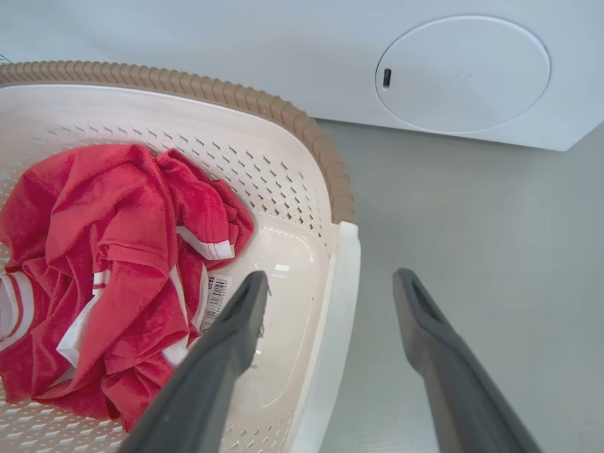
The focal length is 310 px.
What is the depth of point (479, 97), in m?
0.197
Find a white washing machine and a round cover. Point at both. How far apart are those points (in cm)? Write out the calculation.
White washing machine: at (299, 51), depth ≈ 19.8 cm
Round cover: at (463, 75), depth ≈ 18.1 cm
Offset in the image plane ≈ 10.0 cm
Depth offset = 19.8 - 18.1 = 1.7 cm
Distance = √(offset in the image plane² + depth offset²) = √(10.0² + 1.7²) = 10.1 cm
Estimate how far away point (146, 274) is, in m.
0.204
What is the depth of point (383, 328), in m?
0.254
